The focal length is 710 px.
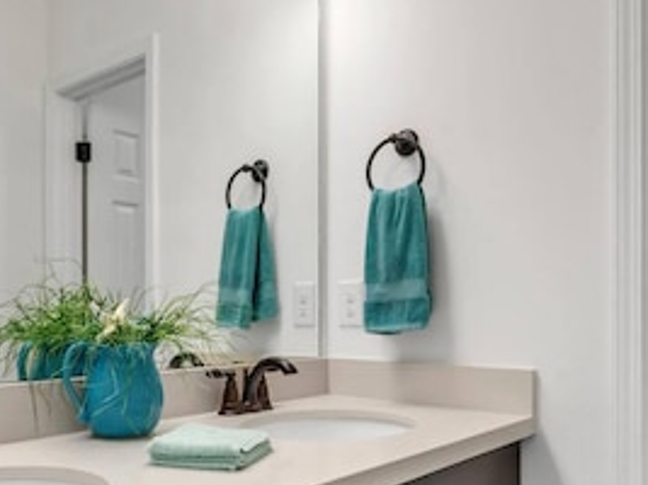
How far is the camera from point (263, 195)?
72.1 inches

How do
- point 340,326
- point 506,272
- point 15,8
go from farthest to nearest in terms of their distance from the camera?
point 340,326
point 506,272
point 15,8

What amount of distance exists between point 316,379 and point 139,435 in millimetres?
698

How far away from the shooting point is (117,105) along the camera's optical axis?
1484mm

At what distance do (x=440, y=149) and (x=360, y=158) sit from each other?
0.24 meters

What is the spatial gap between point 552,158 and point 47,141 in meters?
1.02

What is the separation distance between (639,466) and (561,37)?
2.93 ft

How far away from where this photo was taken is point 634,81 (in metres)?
1.43

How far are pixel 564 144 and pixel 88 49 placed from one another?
3.23 ft

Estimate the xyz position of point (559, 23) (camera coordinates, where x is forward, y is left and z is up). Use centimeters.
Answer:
(156, -50, 46)

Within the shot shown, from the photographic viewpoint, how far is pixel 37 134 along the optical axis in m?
1.32

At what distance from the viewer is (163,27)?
1617mm

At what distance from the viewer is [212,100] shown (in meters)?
1.74

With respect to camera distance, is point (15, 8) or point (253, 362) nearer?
point (15, 8)

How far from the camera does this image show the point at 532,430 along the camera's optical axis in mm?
1505

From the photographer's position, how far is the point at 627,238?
1405 millimetres

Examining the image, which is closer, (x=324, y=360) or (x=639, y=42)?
(x=639, y=42)

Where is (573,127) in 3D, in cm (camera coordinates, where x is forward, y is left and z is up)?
(152, -52, 23)

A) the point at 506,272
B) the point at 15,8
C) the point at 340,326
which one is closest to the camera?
the point at 15,8

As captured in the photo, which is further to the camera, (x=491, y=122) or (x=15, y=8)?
(x=491, y=122)

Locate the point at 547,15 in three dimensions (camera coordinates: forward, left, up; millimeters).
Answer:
(1577, -478, 479)

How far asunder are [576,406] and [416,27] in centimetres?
98

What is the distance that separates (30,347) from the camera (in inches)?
49.8
